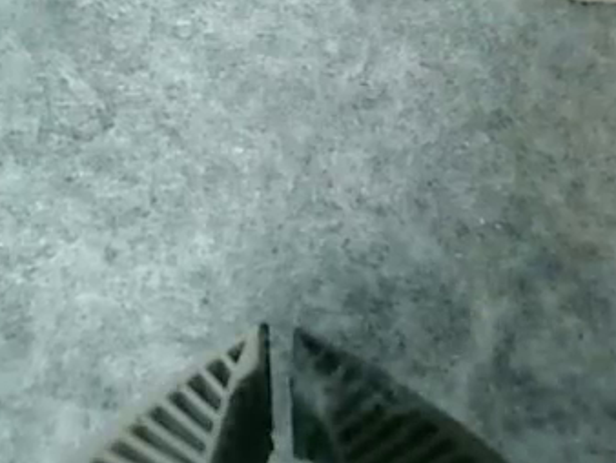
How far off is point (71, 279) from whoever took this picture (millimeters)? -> It's 152 mm away.
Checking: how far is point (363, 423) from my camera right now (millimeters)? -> Looks like 103 mm.
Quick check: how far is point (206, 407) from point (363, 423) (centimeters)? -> About 2.0 cm, straight-line.
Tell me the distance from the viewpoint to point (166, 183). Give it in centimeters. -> About 15.4 cm.
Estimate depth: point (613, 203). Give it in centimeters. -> 15.2 cm from the camera.
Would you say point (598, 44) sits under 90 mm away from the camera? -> no
